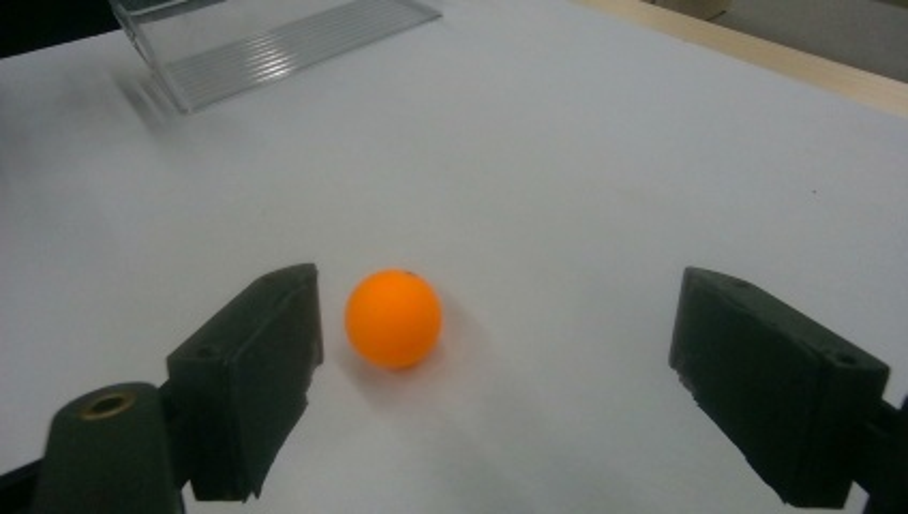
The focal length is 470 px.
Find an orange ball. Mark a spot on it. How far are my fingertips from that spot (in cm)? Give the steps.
Where the fingertips would meet: at (490, 283), depth ~ 11.2 cm
Orange ball: at (392, 320), depth ~ 18.0 cm
Forward = object depth - fingertip depth = 18.0 - 11.2 = 6.8 cm
Right of the fingertips ~ -3.2 cm
Down from the fingertips ~ 1.8 cm
Distance = sqrt(forward**2 + right**2 + down**2) = sqrt(6.8**2 + (-3.2)**2 + 1.8**2) = 7.7 cm
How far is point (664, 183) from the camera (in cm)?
27.6
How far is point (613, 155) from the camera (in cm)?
29.6
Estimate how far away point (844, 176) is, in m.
0.273
